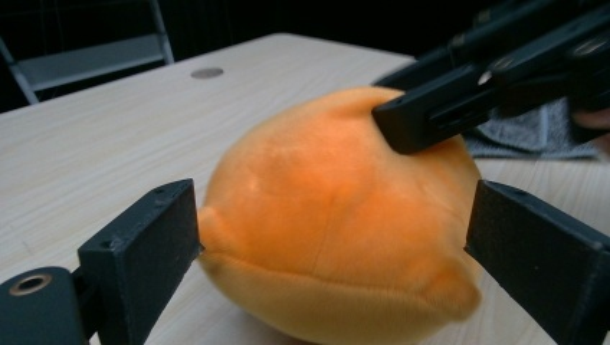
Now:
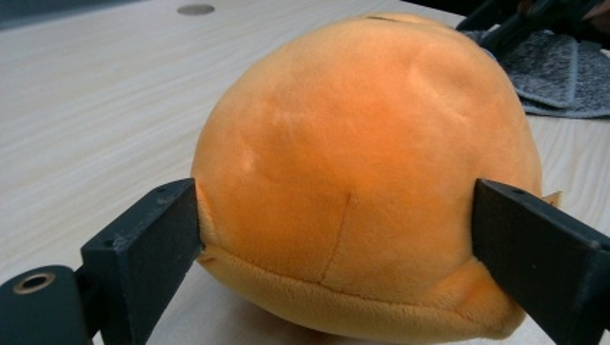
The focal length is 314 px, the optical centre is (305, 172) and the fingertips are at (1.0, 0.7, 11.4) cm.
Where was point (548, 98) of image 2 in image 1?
[523, 143]
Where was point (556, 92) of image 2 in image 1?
[529, 138]
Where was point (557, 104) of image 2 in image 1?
[531, 148]
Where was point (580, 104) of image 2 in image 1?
[553, 147]
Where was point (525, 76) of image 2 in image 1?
[500, 125]
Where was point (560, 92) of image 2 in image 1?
[533, 137]
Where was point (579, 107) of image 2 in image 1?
[552, 149]
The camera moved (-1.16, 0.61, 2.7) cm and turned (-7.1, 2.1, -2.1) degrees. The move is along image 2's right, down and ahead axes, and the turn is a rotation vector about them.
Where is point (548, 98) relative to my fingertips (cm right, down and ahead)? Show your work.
In image 1: (523, 143)
Lens distortion: small
Corrected for the turn = (523, 143) rotated by (7.1, -2.1, 2.1) degrees = (512, 112)
Disparity in x = 512 - 548 = -36 px
Pixels from centre = 512 - 305 = 207 px
Depth = (focal length * move right - pixels from centre * move ahead) / disparity = (314 * (-1.16) - 207 * 2.7) / (-36) = (-364.24 - 558.9) / (-36) = -923.14 / (-36) = 25.6 cm
Right of the camera: about 20.2 cm
Down from the camera: about -6.2 cm
From the fingertips = (right, down, depth) - fingertips = (20.2, -6.2, 25.6) - (1.0, 0.7, 11.4) = (19.2, -6.9, 14.2) cm
Between the fingers? no
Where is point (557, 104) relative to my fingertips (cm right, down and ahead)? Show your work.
In image 1: (531, 148)
Lens distortion: small
Corrected for the turn = (531, 148) rotated by (7.1, -2.1, 2.1) degrees = (519, 117)
Disparity in x = 519 - 557 = -38 px
Pixels from centre = 519 - 305 = 214 px
Depth = (focal length * move right - pixels from centre * move ahead) / disparity = (314 * (-1.16) - 214 * 2.7) / (-38) = (-364.24 - 577.8) / (-38) = -942.04 / (-38) = 24.8 cm
Right of the camera: about 20.2 cm
Down from the camera: about -5.5 cm
From the fingertips = (right, down, depth) - fingertips = (20.2, -5.5, 24.8) - (1.0, 0.7, 11.4) = (19.2, -6.2, 13.4) cm
Between the fingers? no
